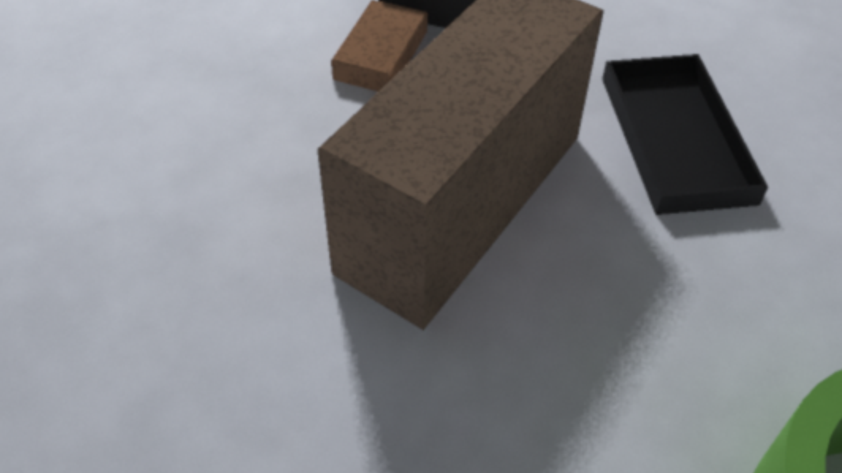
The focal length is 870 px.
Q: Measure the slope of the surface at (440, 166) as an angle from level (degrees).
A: 0
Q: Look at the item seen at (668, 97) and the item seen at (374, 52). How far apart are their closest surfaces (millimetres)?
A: 102
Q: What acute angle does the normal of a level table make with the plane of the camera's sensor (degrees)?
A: 52
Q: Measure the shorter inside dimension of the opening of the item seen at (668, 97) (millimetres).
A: 47
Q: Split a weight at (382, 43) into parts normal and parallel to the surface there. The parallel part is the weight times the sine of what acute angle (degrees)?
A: 0
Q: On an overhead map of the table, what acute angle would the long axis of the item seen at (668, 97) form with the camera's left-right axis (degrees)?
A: 83
